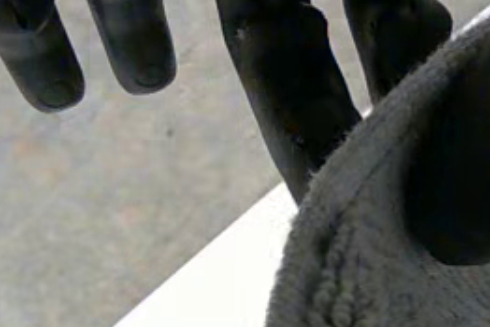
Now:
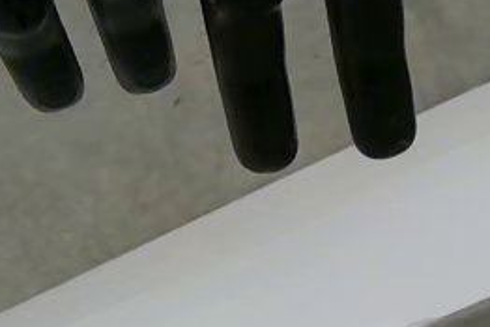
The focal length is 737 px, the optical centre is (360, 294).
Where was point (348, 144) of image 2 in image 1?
hidden
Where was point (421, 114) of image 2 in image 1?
hidden
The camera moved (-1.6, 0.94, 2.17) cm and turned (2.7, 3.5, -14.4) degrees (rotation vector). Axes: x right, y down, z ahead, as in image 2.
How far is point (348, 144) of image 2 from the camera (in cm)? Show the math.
In image 1: hidden, so can't triangulate
Estimated depth ~ 69.8 cm
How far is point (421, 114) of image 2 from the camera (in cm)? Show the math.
In image 1: hidden, so can't triangulate
Estimated depth ~ 70.2 cm
